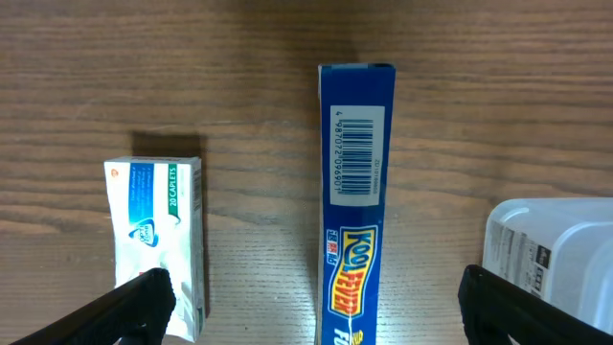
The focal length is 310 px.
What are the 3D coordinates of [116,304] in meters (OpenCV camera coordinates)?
(-0.044, 0.030, 0.071)

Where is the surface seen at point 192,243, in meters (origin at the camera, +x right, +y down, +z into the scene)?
(-0.071, 0.044, 0.191)

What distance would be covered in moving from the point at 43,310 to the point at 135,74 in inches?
7.36

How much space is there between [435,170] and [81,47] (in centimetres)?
24.8

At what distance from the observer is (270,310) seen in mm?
226

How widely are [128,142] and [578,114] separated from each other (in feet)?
0.994

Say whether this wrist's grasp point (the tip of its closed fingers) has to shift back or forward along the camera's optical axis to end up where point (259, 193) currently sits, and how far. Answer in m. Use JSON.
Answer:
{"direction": "forward", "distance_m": 0.119}

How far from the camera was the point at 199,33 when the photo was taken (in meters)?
0.200

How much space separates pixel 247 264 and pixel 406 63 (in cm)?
17.5

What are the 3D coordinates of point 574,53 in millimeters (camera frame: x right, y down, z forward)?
(173, -78, 200)

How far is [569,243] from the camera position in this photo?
0.142m

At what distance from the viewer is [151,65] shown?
7.97 inches

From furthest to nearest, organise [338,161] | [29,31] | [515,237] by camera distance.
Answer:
[29,31], [515,237], [338,161]

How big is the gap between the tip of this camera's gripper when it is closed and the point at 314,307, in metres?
0.147

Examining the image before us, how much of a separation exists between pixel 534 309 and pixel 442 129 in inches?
6.22

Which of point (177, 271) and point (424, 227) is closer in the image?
point (177, 271)

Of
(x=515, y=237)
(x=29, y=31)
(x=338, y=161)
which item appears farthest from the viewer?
(x=29, y=31)

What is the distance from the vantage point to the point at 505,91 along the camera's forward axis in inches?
8.03

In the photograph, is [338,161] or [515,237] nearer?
[338,161]

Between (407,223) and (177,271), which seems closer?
(177,271)

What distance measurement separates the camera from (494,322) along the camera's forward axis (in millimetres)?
79

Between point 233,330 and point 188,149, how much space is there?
0.135m

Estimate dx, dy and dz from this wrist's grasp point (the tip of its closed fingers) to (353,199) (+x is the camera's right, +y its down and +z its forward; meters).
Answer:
(0.017, -0.024, 0.012)

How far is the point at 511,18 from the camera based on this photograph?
197mm

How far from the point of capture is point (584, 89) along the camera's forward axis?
204mm

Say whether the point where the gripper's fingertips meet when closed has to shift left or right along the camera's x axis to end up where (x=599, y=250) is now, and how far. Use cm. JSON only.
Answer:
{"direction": "right", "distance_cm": 12.0}

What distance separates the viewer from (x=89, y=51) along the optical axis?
201mm
